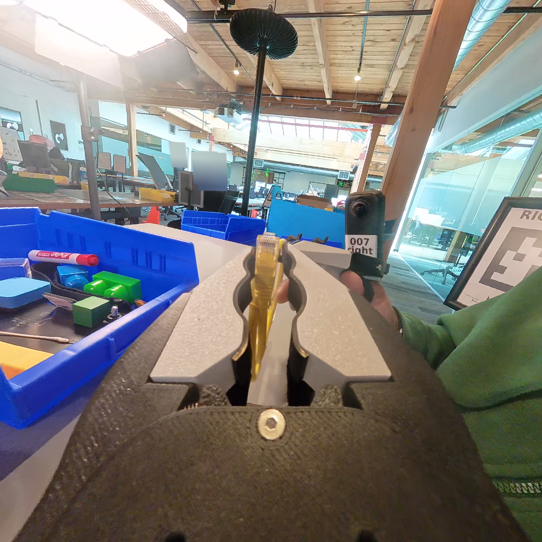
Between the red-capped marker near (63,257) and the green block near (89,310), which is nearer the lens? green block
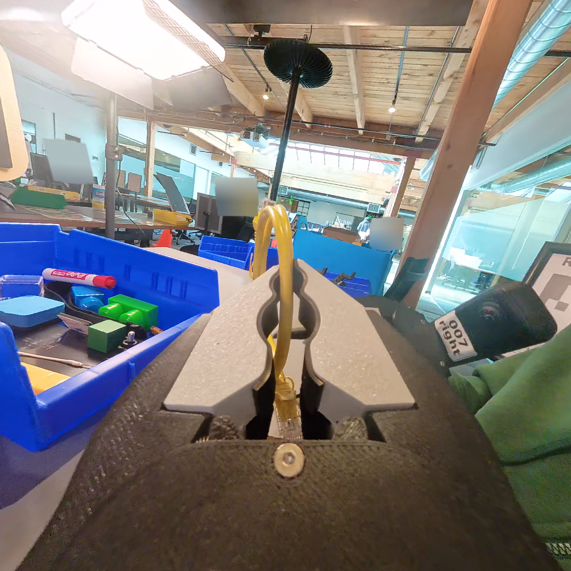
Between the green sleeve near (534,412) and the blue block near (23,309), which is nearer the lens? green sleeve
